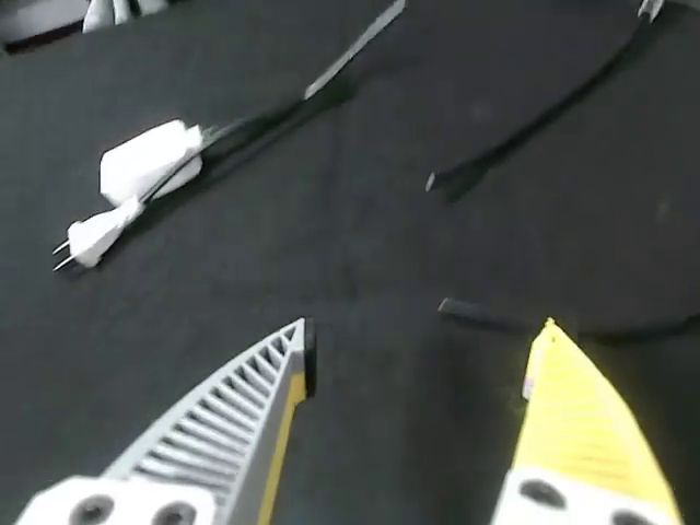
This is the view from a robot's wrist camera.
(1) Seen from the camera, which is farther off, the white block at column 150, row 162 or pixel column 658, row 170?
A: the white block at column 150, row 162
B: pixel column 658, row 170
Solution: A
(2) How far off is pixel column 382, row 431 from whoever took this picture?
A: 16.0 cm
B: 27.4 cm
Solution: A
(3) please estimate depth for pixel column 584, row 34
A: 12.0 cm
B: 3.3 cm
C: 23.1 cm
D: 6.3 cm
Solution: C
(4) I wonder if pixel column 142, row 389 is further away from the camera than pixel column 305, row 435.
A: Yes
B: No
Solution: A
